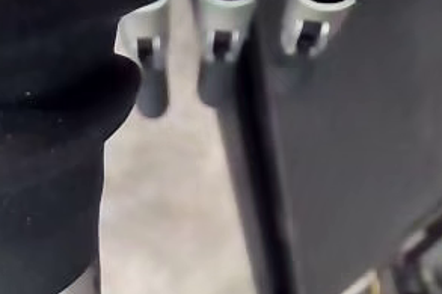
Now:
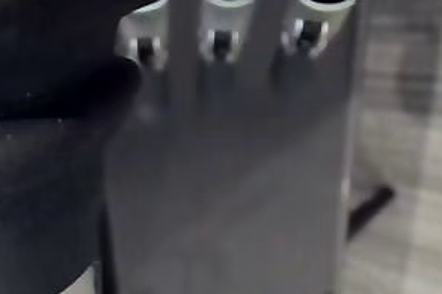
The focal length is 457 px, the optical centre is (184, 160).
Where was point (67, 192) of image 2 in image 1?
on the gripper
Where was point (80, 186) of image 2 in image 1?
on the gripper
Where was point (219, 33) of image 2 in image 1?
on the gripper
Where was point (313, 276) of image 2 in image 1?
out of view
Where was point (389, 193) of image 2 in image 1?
out of view
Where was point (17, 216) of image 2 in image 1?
on the gripper
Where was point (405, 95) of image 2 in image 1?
out of view
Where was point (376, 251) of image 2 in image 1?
out of view
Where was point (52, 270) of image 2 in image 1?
on the gripper
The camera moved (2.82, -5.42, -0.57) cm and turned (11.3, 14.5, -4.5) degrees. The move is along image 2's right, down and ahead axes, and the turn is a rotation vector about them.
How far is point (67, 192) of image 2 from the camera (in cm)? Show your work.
Match in image 1: it moves with the camera, so can't triangulate
Estimated depth ≈ 6.2 cm
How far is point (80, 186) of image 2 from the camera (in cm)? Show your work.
Match in image 1: it moves with the camera, so can't triangulate
Estimated depth ≈ 6.4 cm
